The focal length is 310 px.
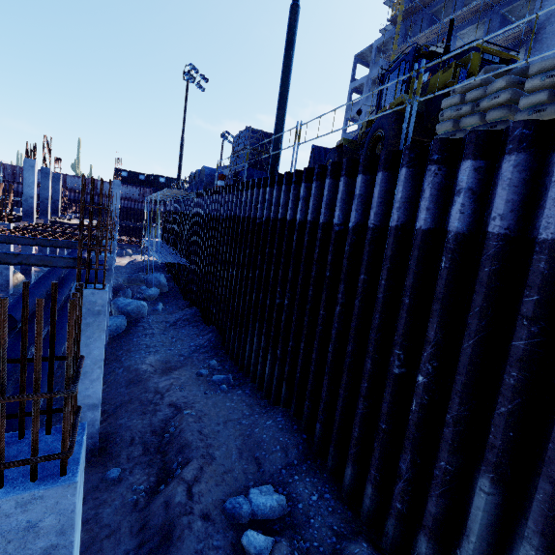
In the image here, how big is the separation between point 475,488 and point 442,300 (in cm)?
217

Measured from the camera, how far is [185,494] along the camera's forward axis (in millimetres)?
5290

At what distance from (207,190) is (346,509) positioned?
45.8 ft

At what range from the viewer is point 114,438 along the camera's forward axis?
740cm

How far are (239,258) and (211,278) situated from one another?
339 cm

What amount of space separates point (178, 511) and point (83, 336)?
3643 mm

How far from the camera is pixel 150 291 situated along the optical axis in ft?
61.5

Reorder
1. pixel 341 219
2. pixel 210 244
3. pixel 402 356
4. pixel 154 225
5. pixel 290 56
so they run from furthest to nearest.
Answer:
pixel 154 225 > pixel 210 244 > pixel 290 56 > pixel 341 219 > pixel 402 356

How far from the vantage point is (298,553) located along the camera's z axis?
432 centimetres

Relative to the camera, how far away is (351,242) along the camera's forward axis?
5617mm

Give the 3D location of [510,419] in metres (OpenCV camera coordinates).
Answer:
(2.47, 1.50, 3.22)

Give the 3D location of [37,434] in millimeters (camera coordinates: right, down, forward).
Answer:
(-1386, 906, 1861)

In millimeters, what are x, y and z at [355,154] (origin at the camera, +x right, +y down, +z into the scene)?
(2847, -4507, 11096)

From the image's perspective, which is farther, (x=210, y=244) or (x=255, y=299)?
(x=210, y=244)

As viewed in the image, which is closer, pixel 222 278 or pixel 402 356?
pixel 402 356

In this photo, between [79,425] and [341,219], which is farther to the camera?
[341,219]

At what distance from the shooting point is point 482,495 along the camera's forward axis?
3.40 metres

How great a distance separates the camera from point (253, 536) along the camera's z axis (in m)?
4.30

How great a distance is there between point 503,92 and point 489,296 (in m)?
3.18

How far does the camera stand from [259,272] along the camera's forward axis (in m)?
9.31

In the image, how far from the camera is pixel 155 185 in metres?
55.7

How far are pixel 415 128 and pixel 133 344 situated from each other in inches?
484

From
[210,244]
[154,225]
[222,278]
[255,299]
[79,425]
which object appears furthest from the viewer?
[154,225]
